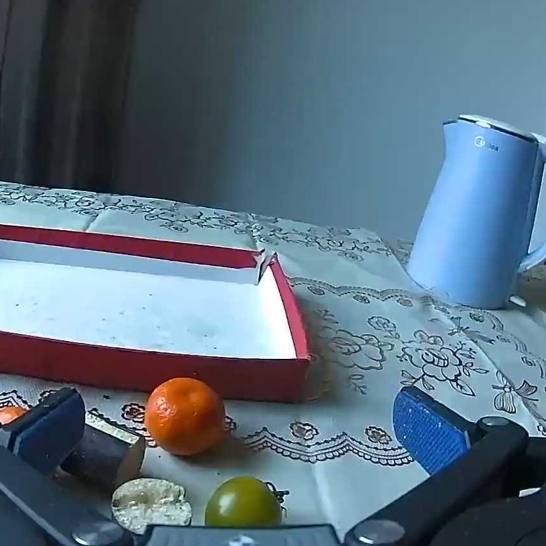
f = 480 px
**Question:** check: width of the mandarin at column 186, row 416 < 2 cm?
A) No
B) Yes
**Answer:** A) No

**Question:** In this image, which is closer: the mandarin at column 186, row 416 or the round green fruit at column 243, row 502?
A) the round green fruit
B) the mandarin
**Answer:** A) the round green fruit

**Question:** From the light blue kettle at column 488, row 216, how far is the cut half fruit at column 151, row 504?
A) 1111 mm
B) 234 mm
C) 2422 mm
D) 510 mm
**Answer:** D) 510 mm

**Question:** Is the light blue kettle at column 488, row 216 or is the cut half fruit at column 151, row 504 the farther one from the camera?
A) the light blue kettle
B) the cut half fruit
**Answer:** A) the light blue kettle

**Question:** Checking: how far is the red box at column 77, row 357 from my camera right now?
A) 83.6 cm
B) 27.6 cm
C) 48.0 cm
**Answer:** B) 27.6 cm

